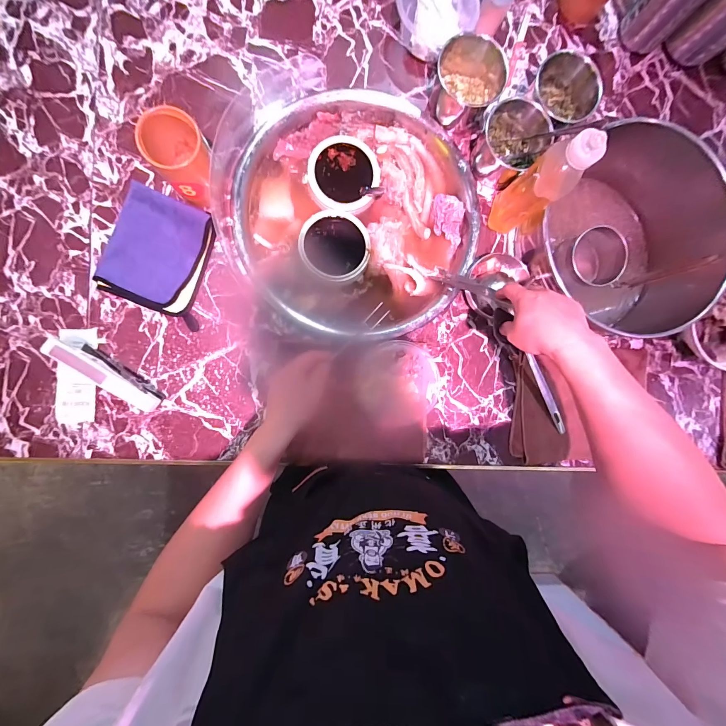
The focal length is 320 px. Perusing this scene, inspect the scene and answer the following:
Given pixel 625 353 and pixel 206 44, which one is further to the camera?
pixel 625 353

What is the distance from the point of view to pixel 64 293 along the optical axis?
0.540 m

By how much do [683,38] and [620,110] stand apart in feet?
0.518

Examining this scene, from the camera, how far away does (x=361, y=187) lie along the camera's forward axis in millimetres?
584

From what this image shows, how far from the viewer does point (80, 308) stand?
54.3 cm

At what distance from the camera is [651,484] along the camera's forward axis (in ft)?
0.997

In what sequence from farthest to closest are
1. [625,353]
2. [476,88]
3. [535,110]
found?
[625,353] > [476,88] > [535,110]

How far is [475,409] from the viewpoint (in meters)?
0.617

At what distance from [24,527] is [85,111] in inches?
63.09

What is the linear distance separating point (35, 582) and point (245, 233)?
5.946ft

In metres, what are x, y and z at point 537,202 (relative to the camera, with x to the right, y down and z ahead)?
(0.268, -0.246, 0.493)

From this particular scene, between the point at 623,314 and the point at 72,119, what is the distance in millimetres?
1128

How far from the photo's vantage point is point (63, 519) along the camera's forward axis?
1335mm

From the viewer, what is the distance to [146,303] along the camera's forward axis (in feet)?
1.785

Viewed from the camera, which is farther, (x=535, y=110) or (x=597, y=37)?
(x=597, y=37)

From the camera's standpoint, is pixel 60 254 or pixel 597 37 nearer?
pixel 60 254

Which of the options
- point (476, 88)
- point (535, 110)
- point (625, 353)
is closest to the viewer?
point (535, 110)

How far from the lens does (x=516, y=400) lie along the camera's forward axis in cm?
62.2

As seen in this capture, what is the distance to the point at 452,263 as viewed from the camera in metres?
0.625

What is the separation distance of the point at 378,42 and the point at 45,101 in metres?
0.583

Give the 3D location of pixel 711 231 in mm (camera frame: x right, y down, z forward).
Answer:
(638, -241, 588)

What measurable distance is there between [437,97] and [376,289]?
353 millimetres

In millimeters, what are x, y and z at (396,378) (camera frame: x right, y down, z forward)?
(59, 27, 564)
